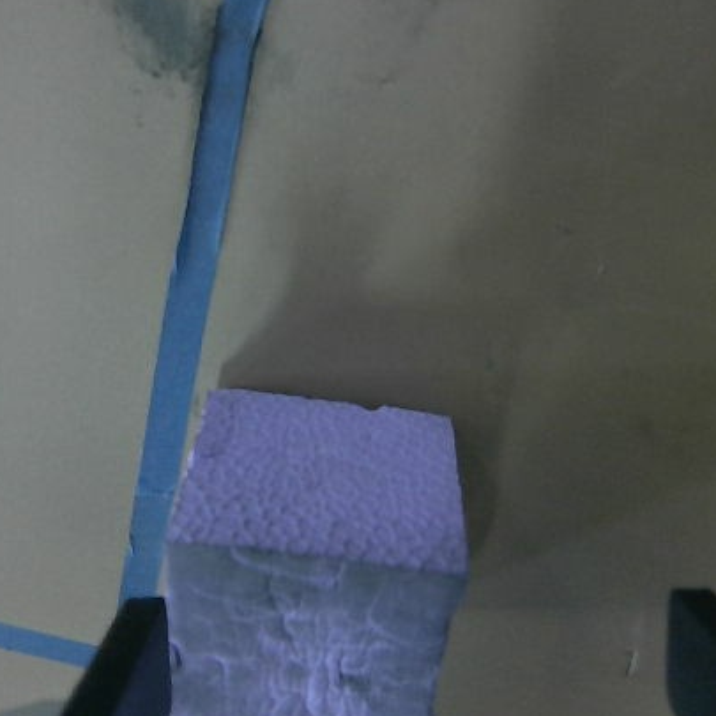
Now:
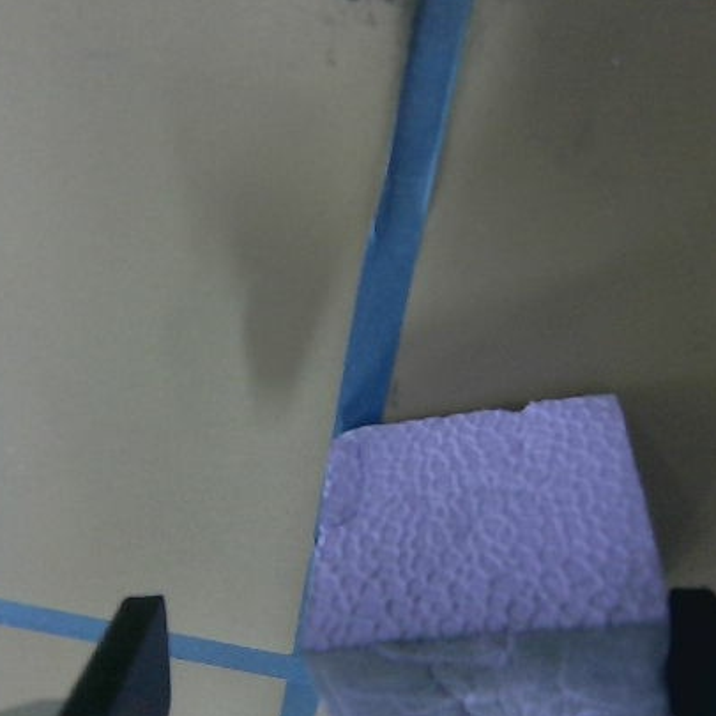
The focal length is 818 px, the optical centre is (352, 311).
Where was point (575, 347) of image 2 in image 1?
[343, 371]
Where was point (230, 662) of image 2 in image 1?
[56, 650]
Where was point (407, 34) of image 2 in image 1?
[199, 107]
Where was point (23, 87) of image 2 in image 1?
out of view
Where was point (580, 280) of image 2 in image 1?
[344, 314]
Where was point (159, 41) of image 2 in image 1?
[2, 97]
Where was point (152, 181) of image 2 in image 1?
out of view
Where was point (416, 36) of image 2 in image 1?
[206, 109]
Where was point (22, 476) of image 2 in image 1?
out of view
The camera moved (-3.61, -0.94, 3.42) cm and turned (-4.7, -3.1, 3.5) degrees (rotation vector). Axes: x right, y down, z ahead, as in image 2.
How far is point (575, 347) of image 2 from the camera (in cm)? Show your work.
Match in image 1: (343, 371)
Lens distortion: small
With the camera's turn undone = (343, 371) rotated by (4.7, 3.1, -3.5) degrees = (389, 303)
Shift in x = 389 − 575 = -186 px
Pixels from centre = 389 − 352 = 37 px
Depth = (focal length × move right − pixels from centre × move ahead) ÷ shift = (818 × (-3.61) − 37 × 3.42) ÷ (-186) = (-2952.98 − 126.54) ÷ (-186) = -3079.52 ÷ (-186) = 16.6 cm
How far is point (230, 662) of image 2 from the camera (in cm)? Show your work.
Match in image 1: (56, 650)
Lens distortion: small
With the camera's turn undone = (56, 650) rotated by (4.7, 3.1, -3.5) degrees = (131, 584)
Shift in x = 131 − 230 = -99 px
Pixels from centre = 131 − 352 = -221 px
Depth = (focal length × move right − pixels from centre × move ahead) ÷ shift = (818 × (-3.61) − (-221) × 3.42) ÷ (-99) = (-2952.98 − (-755.82)) ÷ (-99) = -2197.16 ÷ (-99) = 22.2 cm
